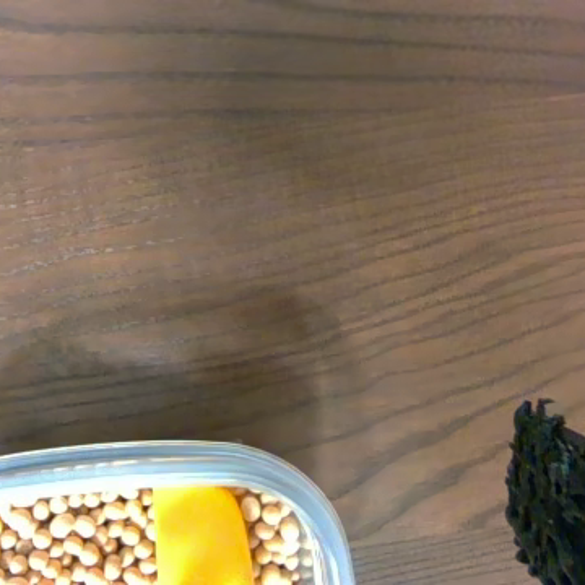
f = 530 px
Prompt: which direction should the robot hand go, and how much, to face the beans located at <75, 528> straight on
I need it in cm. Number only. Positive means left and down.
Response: (5.3, 7.6)

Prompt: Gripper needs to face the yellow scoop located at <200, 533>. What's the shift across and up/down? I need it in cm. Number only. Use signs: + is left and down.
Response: (1.0, 6.8)

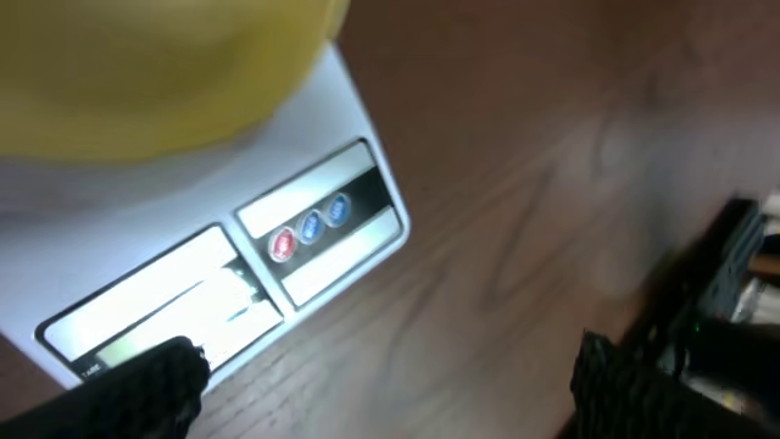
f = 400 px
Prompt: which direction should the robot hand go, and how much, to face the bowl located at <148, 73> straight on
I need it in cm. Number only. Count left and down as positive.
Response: (7.2, -6.0)

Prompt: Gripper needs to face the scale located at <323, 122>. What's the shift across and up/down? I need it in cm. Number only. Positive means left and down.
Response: (2.9, -3.4)

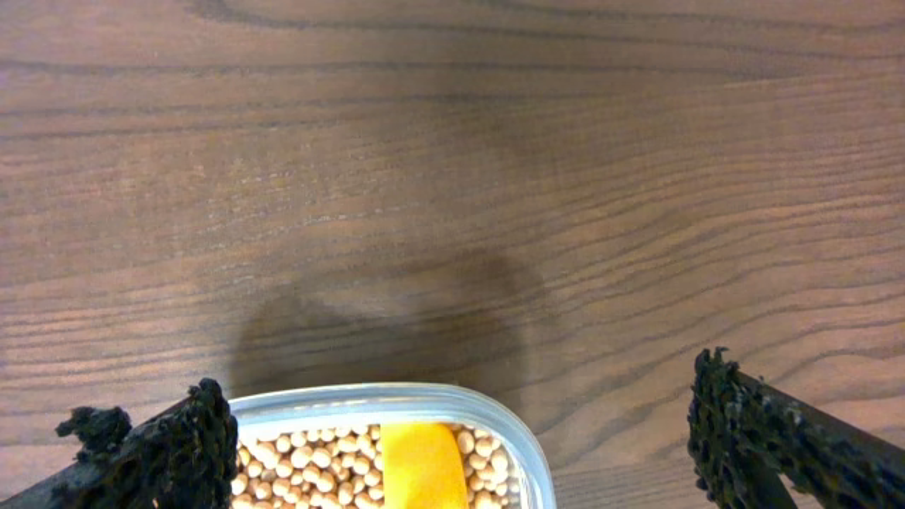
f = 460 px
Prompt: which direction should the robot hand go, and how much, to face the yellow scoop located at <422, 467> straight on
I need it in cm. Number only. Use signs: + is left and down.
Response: (1.0, 7.1)

